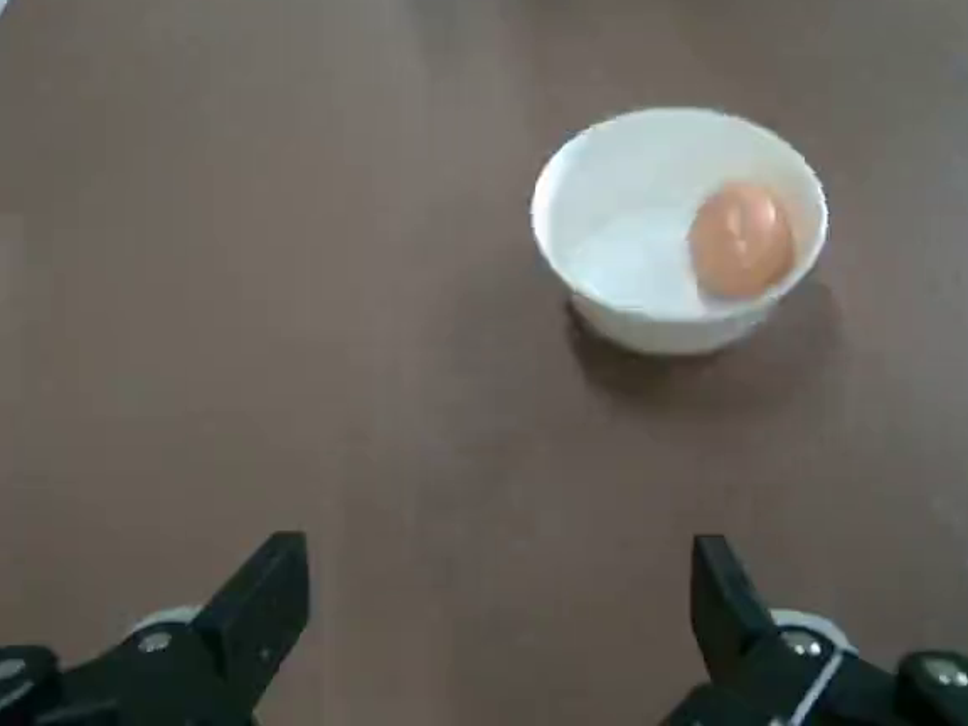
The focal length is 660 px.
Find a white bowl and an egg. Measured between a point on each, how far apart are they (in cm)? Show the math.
White bowl: pixel (615, 202), depth ≈ 29.1 cm
Egg: pixel (739, 233), depth ≈ 27.2 cm
Offset in the image plane ≈ 5.2 cm
Depth offset = 29.1 − 27.2 = 1.9 cm
Distance = √(offset in the image plane² + depth offset²) = √(5.2² + 1.9²) = 5.5 cm
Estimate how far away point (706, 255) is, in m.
0.279
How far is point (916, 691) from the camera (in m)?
0.088
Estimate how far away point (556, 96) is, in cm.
38.2
